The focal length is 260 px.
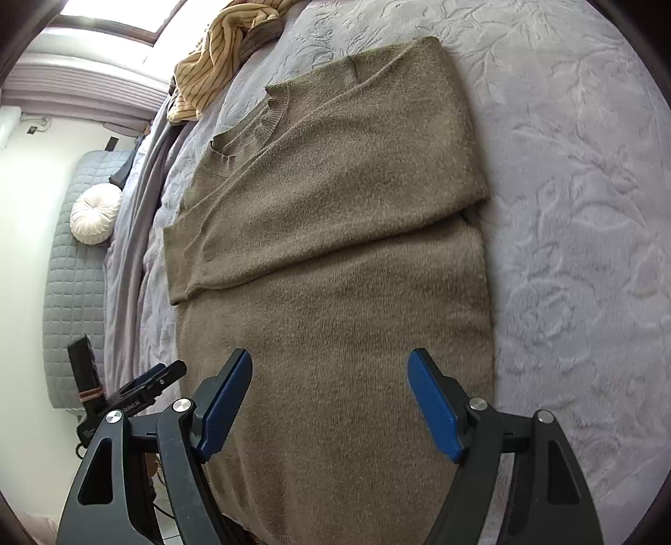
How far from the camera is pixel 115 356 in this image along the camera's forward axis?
24.33 inches

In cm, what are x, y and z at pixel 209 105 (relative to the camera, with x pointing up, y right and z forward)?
(40.6, -26.8, 42.5)

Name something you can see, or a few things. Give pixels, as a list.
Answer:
- round white cushion (95,214)
- grey quilted mat (71,293)

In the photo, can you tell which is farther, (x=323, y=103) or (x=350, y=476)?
(x=323, y=103)

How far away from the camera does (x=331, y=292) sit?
170mm

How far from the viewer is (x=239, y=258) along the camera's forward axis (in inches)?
9.64

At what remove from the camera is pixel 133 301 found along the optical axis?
578 millimetres

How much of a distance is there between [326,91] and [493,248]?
21.0cm

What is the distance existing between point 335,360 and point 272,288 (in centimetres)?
8.4

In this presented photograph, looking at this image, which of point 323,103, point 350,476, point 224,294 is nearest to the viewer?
point 350,476

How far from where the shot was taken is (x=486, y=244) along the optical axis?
0.119 metres

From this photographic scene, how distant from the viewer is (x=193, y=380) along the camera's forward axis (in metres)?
0.307

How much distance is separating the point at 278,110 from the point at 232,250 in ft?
0.553

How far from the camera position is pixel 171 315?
399 mm

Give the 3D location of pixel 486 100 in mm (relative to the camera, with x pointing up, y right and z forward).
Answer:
(123, 103, 113)

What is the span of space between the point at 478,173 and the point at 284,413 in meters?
0.215

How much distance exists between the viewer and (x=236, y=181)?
10.18 inches

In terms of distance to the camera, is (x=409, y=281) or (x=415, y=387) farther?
(x=409, y=281)
